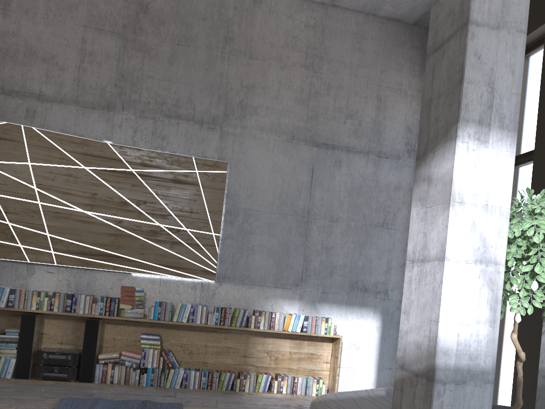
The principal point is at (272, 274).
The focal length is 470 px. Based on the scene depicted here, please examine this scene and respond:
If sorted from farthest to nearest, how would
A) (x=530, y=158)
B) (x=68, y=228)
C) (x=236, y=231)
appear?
(x=236, y=231), (x=68, y=228), (x=530, y=158)

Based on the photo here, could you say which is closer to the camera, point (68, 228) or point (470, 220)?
point (470, 220)

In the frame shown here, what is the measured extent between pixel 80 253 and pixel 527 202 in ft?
15.2

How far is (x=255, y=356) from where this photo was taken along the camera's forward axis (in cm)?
598

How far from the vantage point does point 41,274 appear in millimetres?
5488

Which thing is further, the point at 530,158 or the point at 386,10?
the point at 386,10

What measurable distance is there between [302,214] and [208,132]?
5.18 feet

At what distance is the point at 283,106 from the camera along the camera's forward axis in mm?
6072

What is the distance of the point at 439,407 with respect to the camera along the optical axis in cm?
277

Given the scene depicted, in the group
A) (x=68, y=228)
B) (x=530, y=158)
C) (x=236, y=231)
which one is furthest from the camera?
(x=236, y=231)

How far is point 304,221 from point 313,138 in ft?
3.64

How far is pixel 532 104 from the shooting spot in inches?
199

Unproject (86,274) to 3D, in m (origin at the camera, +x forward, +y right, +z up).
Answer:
(5.59, -2.23, 0.00)

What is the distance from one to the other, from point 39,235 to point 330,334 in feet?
12.0

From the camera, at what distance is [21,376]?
204 inches

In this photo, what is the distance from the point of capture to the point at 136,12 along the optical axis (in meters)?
5.70

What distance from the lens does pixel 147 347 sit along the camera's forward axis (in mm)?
5466

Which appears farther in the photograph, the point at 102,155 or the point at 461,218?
the point at 102,155

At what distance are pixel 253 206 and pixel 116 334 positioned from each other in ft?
7.59

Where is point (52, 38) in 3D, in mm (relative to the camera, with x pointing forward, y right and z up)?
(5515, -2594, 2790)

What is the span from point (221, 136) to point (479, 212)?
3878 millimetres

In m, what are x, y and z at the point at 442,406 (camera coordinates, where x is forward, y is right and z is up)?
(2.77, 1.01, -0.78)

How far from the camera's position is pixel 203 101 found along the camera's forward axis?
5.86 m
